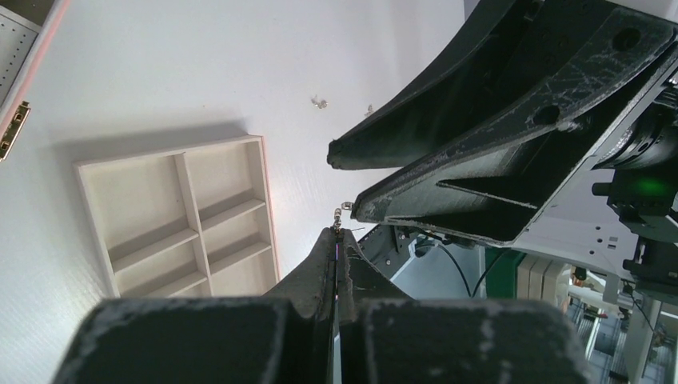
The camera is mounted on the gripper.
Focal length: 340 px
**What's the camera's distance to pixel 121,96, in mm? Roughly is fine. Just the number.**
297

**From pixel 265,60, how far is pixel 270,198, in mm? Roughly is fine. Just the number.**
158

**Compared with pixel 380,210, is pixel 265,60 closer to the camera?**
No.

**What's the camera's distance to pixel 31,88, in mm? Roughly is fine. Just the number.**
255

